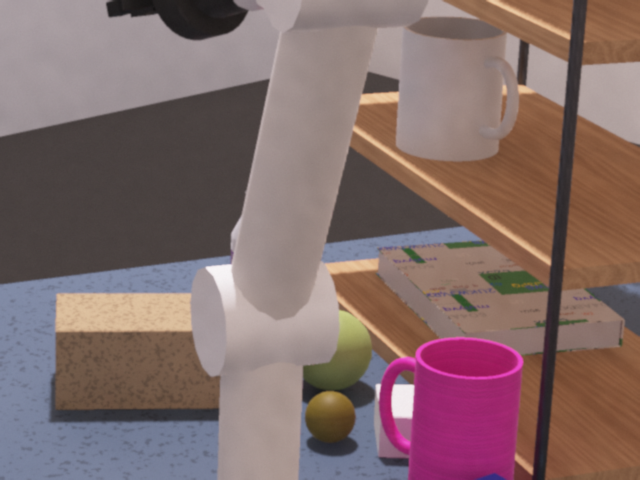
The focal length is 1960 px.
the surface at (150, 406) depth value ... 1.57 m.
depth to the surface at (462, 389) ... 1.37 m.
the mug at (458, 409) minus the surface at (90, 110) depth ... -4.25 m.
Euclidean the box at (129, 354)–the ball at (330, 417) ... 0.17 m.
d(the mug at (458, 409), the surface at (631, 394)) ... 0.27 m.
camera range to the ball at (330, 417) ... 1.50 m.
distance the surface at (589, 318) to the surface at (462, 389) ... 0.34 m.
